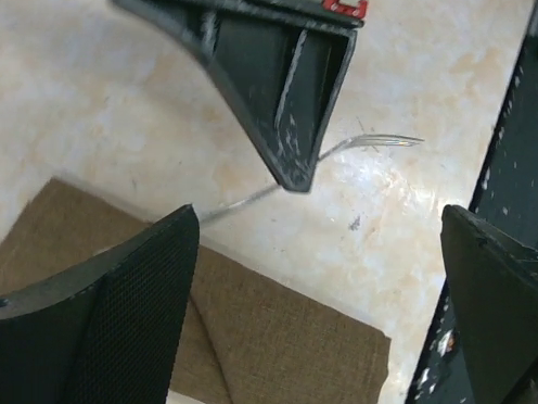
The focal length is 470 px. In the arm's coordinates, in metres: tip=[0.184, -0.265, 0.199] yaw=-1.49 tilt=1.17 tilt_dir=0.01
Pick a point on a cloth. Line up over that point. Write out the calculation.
Cloth: at (282, 358)
Going straight down, the gripper lands at: (270, 263)
Gap right in the image ~ 0.007 m
Gap up in the image ~ -0.060 m
Image right, in the arm's axes = (cos(yaw), sin(yaw)) = (cos(-1.49), sin(-1.49)) = (0.081, -0.997)
Image up, in the arm's axes = (-sin(yaw), cos(yaw)) = (0.997, 0.081)
Move = gap right * image right + gap up * image up = 0.007 * (0.081, -0.997) + (-0.060) * (0.997, 0.081) = (-0.059, -0.012) m
New position = tip + move = (0.184, -0.265) + (-0.059, -0.012) = (0.125, -0.277) m
Distance to move = sqrt((-0.059)**2 + (-0.012)**2) = 0.060 m
Lined up before the move (within 0.02 m)? 0.060 >= 0.02, so no
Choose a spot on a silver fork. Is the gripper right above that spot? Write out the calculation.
Silver fork: at (368, 140)
Going straight down, the gripper lands at: (270, 263)
Gap right in the image ~ 0.071 m
Gap up in the image ~ 0.094 m
Image right, in the arm's axes = (cos(yaw), sin(yaw)) = (cos(-1.49), sin(-1.49)) = (0.081, -0.997)
Image up, in the arm's axes = (-sin(yaw), cos(yaw)) = (0.997, 0.081)
Move = gap right * image right + gap up * image up = 0.071 * (0.081, -0.997) + 0.094 * (0.997, 0.081) = (0.099, -0.063) m
New position = tip + move = (0.184, -0.265) + (0.099, -0.063) = (0.283, -0.328) m
Distance to move = sqrt(0.099**2 + (-0.063)**2) = 0.117 m
Lined up (within 0.02 m)? 0.117 >= 0.02, so no
